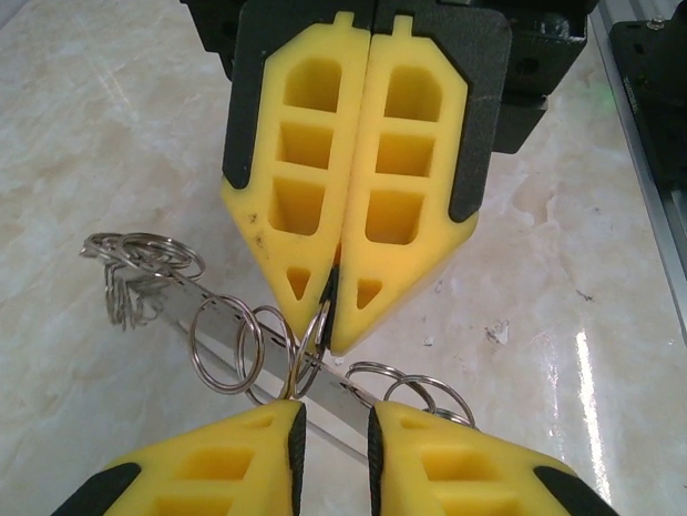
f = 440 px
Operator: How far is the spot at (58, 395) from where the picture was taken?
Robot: 26.7 cm
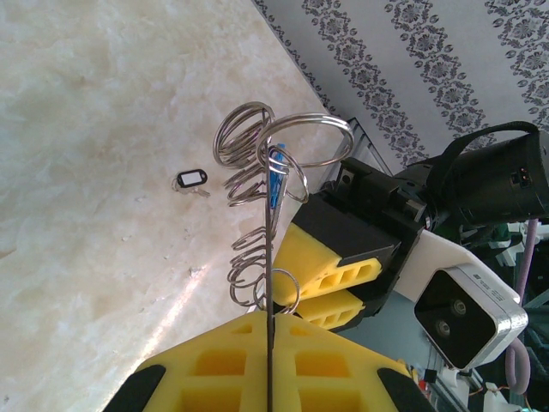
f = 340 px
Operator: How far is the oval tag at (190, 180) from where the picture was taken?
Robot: 46.4 cm
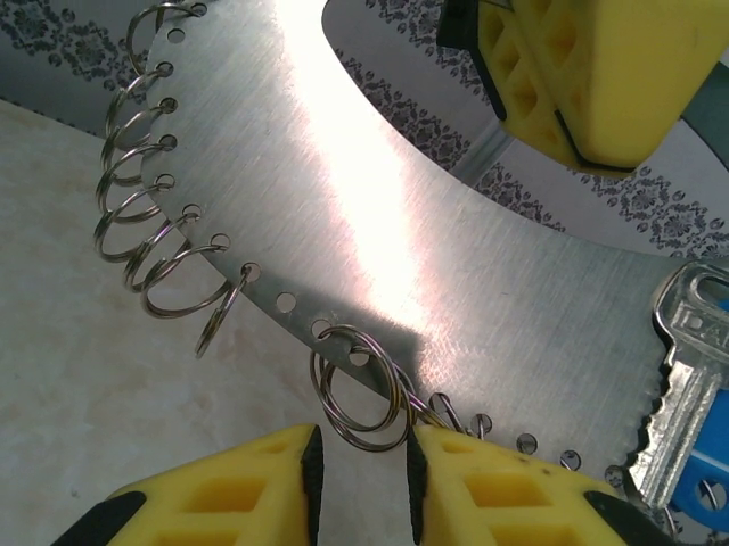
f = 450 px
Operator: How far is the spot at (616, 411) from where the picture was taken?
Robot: 8.8 cm
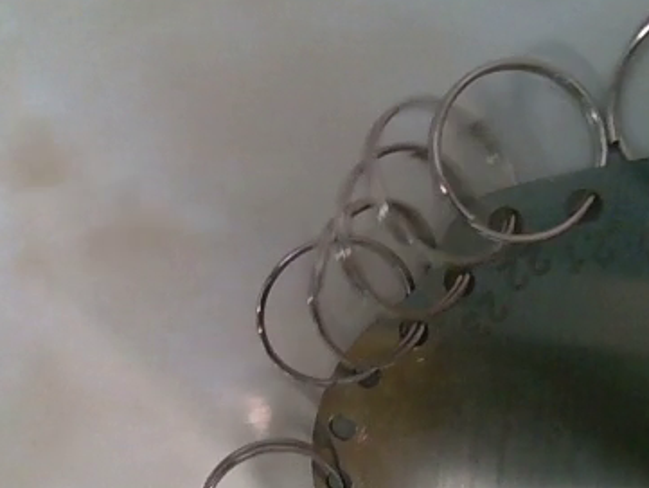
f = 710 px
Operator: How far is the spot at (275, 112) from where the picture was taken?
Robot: 11.2 cm
